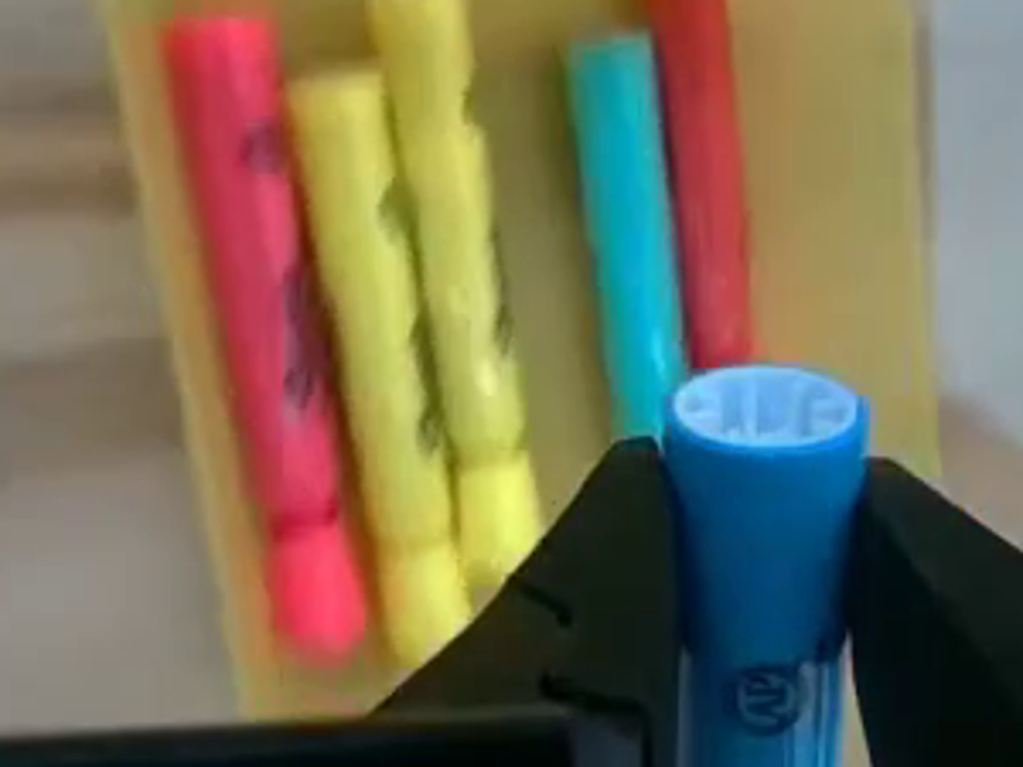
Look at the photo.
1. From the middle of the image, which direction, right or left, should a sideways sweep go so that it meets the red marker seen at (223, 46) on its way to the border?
left
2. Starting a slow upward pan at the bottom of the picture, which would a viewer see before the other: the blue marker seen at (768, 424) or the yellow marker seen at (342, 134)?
the blue marker
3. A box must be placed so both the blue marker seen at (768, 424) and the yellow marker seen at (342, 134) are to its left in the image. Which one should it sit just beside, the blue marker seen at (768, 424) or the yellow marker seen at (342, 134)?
the blue marker
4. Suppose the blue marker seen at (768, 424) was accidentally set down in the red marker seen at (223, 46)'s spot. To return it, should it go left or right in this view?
right
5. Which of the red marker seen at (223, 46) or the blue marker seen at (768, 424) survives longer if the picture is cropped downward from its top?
the blue marker
